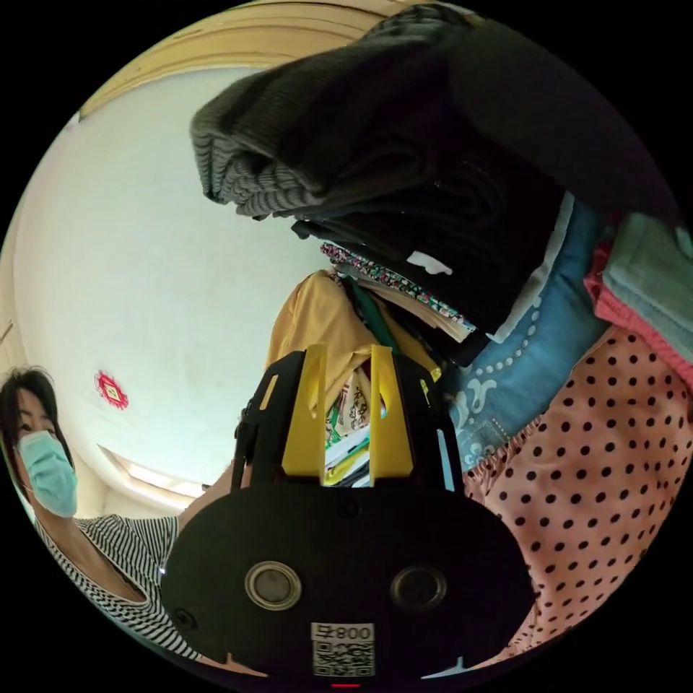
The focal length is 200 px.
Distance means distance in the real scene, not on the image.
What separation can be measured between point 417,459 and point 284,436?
0.157ft

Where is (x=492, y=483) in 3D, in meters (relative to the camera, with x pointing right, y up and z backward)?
(0.155, -0.141, -0.160)

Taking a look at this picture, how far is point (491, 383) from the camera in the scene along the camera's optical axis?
23.3 cm

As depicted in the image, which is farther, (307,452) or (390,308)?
(390,308)

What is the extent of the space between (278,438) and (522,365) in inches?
10.77

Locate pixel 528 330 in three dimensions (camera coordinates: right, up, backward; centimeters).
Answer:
(22.4, 2.9, -19.4)

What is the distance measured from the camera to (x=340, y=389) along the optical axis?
0.873ft

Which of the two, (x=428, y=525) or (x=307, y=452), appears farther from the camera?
(x=307, y=452)

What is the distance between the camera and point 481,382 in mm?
248

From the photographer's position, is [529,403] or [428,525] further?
[529,403]

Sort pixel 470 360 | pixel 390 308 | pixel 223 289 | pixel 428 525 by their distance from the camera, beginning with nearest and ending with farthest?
pixel 428 525 < pixel 470 360 < pixel 390 308 < pixel 223 289

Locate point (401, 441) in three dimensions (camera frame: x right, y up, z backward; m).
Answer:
(0.019, -0.032, -0.069)

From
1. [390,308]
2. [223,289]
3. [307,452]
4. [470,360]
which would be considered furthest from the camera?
[223,289]

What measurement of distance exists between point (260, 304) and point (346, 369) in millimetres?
520

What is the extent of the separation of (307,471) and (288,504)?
16mm

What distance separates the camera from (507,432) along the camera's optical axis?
0.190 m

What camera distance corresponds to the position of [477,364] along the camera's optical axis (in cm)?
26.1

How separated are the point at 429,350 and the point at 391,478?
11.00 inches

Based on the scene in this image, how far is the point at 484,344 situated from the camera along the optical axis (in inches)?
9.78

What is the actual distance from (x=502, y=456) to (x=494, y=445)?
2.9 cm

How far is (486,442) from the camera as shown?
0.211 metres

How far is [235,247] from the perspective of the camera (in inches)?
20.94

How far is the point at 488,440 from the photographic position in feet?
0.690
